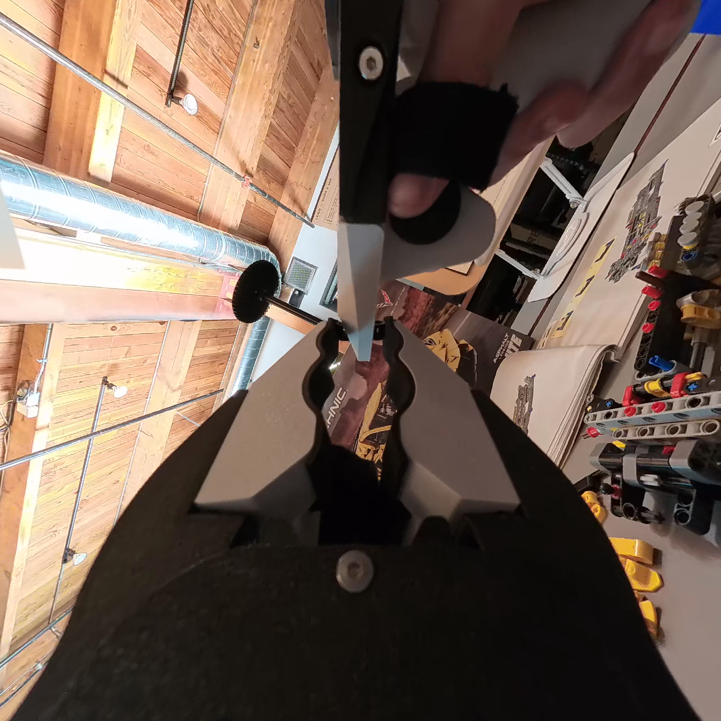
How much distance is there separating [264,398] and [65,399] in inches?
145.31

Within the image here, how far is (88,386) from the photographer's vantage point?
111.27 inches

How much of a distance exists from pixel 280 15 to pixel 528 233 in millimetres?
2830

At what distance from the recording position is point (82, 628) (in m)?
0.047

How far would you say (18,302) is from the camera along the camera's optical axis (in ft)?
5.245

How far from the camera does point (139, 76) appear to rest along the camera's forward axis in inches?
83.81

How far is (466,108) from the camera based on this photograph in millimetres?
84

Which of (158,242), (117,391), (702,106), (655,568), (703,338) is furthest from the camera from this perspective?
(117,391)

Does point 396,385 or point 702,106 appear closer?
point 396,385

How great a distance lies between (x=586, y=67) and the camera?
0.091 m

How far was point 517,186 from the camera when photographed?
0.451 meters

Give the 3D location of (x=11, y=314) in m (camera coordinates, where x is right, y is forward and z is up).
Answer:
(-1.817, 1.575, 0.240)

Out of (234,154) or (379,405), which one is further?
(234,154)

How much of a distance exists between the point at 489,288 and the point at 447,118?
2075 mm

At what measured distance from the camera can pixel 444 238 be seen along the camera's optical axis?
11.4 centimetres

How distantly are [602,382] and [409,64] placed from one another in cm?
27.0

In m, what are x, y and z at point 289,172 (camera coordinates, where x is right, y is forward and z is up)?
(-0.949, 4.036, 2.512)
